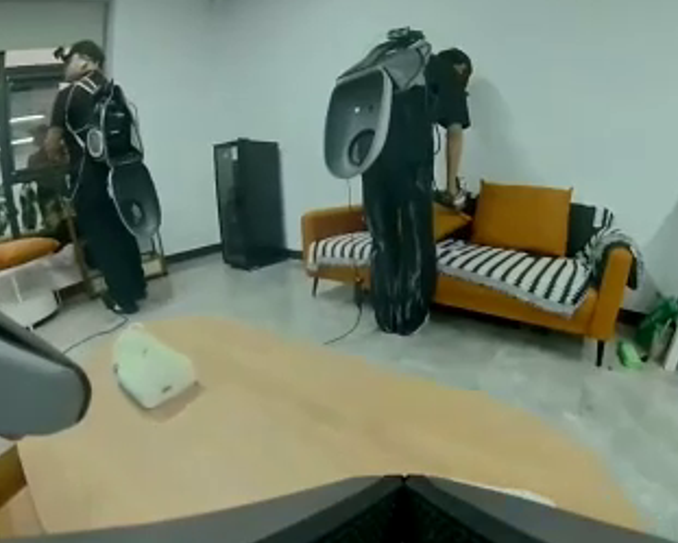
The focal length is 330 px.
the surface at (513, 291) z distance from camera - 1.21m
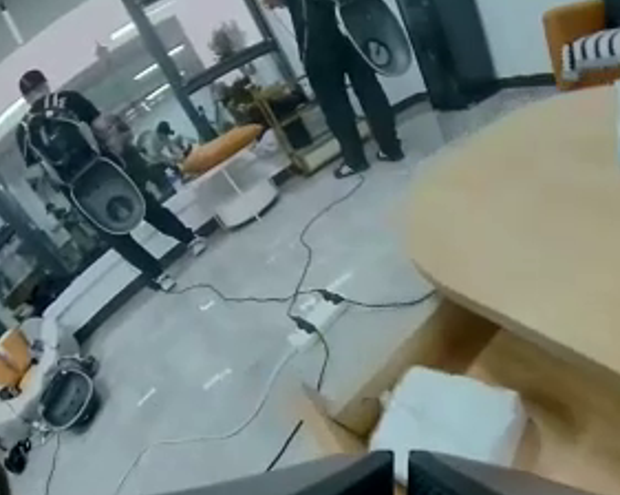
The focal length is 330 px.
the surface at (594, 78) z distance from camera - 1.04m
